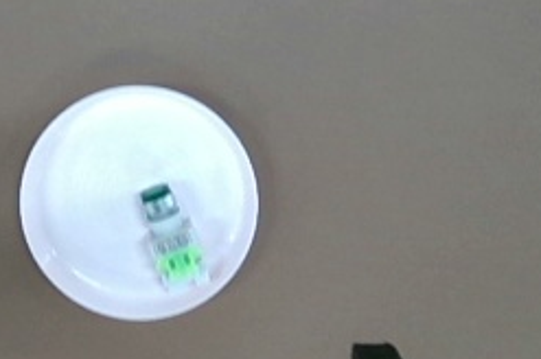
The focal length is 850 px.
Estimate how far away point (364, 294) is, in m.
0.68
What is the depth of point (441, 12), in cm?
65.6
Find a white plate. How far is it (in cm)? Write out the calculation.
Pixel: (125, 139)
Edge pixels: (55, 119), (222, 287)
Size in pixels = √((222 - 55)² + (287 - 119)²) = 237 px
Actual size ≈ 18.5 cm
Depth = focal length · actual size / size in pixels = 850 · 18.5 / 237 = 66.4 cm
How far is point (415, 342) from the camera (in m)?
0.68
